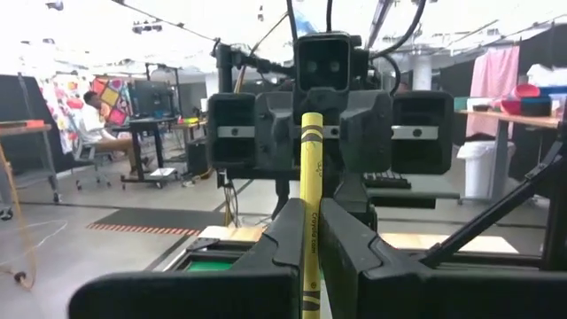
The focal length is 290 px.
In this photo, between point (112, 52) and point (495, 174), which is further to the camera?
point (112, 52)

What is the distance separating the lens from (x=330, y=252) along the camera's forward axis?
7.9 centimetres

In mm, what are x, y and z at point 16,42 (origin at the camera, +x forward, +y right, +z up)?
(4204, -3978, 1771)

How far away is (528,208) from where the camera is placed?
2806 millimetres

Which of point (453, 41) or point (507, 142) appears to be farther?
point (453, 41)

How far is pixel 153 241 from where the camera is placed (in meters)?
2.507

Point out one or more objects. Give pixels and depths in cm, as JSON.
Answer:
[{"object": "yellow crayon", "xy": [311, 213], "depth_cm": 9.7}]

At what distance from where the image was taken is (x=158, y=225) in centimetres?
282.2

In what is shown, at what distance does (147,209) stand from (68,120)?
9.445 ft

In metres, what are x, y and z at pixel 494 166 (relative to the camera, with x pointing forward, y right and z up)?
(2.838, 2.084, -0.040)

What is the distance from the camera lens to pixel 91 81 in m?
5.117

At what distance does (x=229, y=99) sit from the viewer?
9.24 inches

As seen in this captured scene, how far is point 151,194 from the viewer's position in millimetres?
3709

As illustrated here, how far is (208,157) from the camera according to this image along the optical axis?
0.816ft

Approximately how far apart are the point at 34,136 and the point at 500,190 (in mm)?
5311

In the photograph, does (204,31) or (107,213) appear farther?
(204,31)

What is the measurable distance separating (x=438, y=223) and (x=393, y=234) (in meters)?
2.172

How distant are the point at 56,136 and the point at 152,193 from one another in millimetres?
2319
